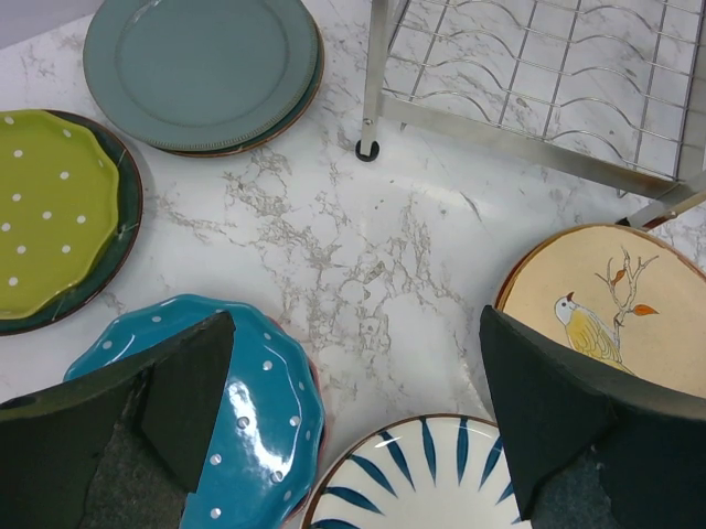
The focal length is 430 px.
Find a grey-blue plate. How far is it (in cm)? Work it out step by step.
Pixel: (199, 66)
Edges: (85, 78), (321, 78)
Apparent size = 321 - 85 = 236 px
Actual size: about 22.1 cm
Depth = focal length * actual size / apparent size = 430 * 22.1 / 236 = 40.3 cm
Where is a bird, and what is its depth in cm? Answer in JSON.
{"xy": [583, 330], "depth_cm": 36.0}
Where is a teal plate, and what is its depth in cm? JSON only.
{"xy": [259, 419], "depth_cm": 33.6}
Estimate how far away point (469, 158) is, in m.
0.43
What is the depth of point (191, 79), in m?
0.42
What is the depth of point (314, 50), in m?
0.42
